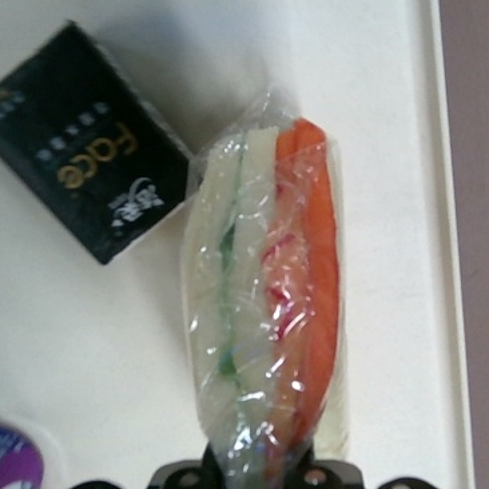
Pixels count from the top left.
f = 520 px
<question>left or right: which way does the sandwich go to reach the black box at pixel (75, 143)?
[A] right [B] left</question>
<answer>[B]</answer>
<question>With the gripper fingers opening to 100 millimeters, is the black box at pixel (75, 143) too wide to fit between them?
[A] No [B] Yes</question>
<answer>[A]</answer>
